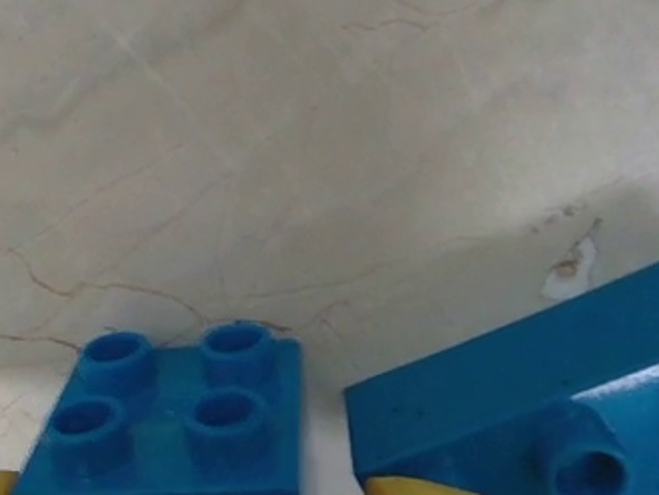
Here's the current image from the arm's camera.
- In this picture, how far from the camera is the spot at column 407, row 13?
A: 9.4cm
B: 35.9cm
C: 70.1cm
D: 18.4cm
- A
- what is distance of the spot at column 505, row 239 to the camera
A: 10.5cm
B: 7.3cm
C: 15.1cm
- A
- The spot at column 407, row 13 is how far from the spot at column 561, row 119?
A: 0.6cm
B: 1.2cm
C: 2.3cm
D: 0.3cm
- C
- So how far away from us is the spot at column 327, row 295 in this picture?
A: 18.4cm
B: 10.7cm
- B
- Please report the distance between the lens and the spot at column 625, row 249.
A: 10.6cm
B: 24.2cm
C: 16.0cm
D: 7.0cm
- A
